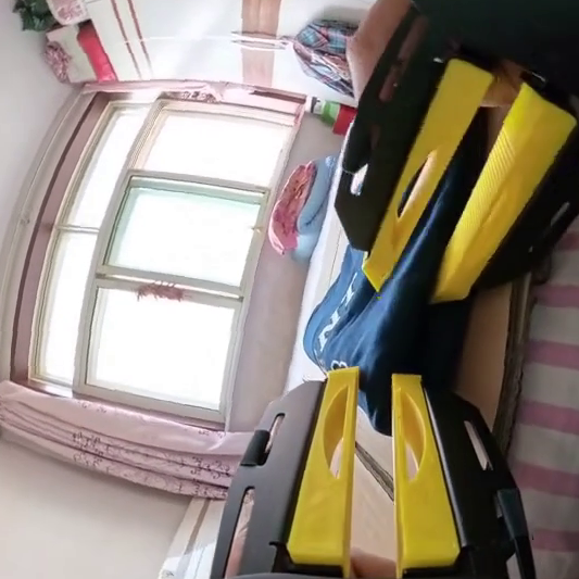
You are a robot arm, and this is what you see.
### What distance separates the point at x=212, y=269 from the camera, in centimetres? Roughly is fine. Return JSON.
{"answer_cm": 372}

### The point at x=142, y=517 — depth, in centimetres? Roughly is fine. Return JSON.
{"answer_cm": 231}

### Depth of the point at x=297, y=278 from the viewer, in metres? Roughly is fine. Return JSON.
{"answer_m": 3.45}

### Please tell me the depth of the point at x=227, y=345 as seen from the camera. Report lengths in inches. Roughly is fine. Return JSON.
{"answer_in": 140}

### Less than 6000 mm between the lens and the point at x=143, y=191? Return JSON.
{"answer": true}

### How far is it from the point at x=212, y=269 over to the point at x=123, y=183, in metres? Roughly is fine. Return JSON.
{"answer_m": 1.80}

